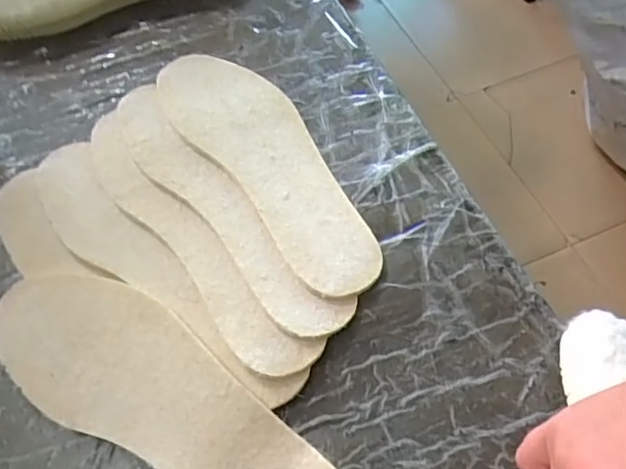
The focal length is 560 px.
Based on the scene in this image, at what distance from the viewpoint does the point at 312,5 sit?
21.19 inches

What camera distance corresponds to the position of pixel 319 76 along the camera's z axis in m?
0.498

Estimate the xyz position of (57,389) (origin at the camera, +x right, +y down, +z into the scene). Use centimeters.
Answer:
(-16.6, 10.0, 36.4)

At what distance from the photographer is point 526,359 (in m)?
0.358

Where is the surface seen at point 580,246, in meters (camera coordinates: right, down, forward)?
(0.605, 0.028, 1.271)

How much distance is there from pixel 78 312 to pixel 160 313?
2.35 inches

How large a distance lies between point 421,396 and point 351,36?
329 millimetres

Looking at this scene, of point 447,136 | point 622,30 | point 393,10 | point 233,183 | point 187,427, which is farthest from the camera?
point 393,10

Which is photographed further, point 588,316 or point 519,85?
point 519,85

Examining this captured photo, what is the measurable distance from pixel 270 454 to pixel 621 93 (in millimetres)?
1144

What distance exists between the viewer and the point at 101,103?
50.5cm

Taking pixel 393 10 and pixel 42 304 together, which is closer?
pixel 42 304

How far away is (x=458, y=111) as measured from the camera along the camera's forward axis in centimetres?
145.4

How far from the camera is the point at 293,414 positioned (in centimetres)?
35.4

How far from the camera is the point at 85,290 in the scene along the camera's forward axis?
39.2 cm

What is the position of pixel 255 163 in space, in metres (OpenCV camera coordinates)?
(-0.045, -0.055, 0.437)

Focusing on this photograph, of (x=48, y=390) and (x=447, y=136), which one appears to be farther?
(x=447, y=136)

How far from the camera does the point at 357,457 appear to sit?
13.35 inches

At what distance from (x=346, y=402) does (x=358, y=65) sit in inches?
11.58

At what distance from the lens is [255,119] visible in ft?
1.525

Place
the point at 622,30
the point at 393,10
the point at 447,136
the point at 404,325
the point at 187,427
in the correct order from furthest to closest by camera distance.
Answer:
the point at 393,10, the point at 447,136, the point at 622,30, the point at 404,325, the point at 187,427

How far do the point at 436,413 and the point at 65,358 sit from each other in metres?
0.243

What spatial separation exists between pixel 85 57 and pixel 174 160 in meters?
0.176
